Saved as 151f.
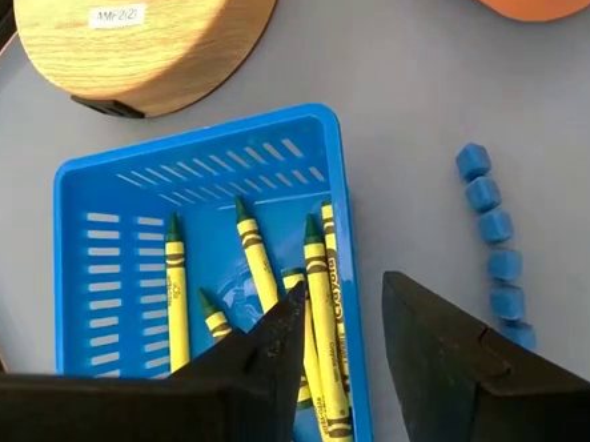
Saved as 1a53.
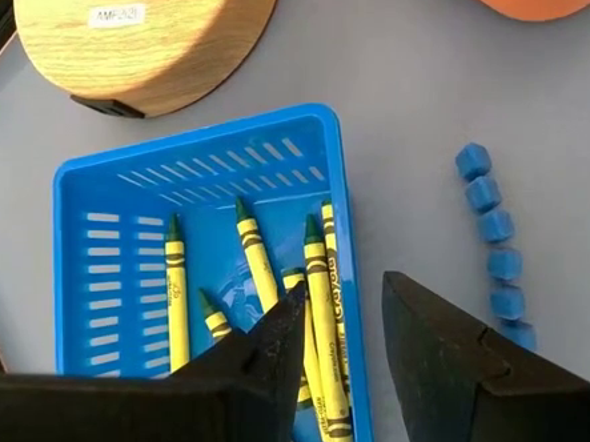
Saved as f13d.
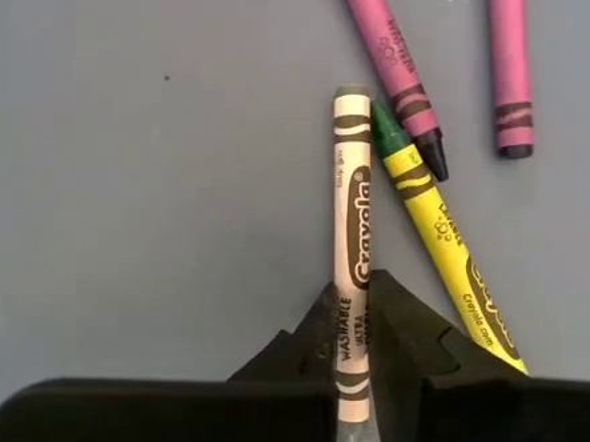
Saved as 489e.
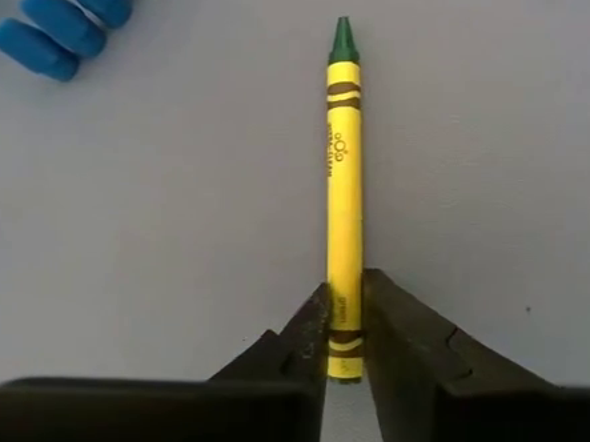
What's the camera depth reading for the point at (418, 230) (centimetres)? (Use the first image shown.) Around 17.0 centimetres.
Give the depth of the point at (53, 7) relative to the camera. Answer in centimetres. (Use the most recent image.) Around 11.4 centimetres.
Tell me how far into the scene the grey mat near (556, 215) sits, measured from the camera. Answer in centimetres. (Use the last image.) Around 10.4 centimetres.
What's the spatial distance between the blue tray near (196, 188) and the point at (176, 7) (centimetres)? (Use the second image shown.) Around 7.7 centimetres.
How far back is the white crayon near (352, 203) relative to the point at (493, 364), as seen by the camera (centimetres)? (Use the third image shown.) Around 3.7 centimetres.
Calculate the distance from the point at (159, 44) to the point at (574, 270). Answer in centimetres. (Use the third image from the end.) Around 18.3 centimetres.
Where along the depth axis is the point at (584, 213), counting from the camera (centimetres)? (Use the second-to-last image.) Around 11.2 centimetres.
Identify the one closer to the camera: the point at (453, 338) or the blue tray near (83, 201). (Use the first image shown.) The point at (453, 338).
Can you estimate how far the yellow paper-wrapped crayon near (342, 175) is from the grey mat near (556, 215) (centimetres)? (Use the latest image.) Around 5.2 centimetres.
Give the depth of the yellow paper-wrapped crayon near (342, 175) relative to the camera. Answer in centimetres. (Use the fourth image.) Around 10.8 centimetres.
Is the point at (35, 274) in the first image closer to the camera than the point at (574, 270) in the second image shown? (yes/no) No.
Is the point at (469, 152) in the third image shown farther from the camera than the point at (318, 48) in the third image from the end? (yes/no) No.
